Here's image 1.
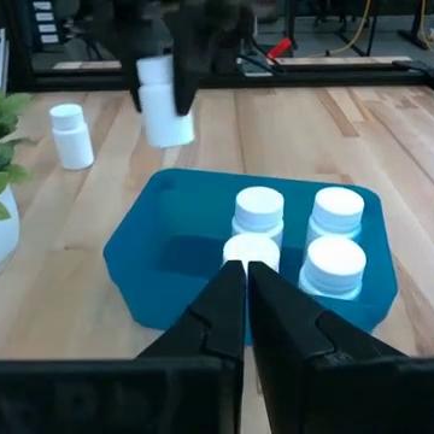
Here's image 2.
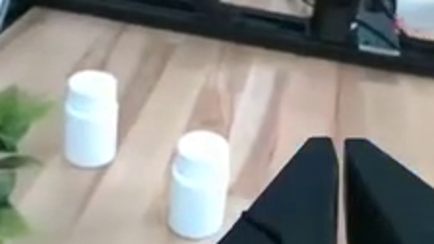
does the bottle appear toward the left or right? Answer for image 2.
left
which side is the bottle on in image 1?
right
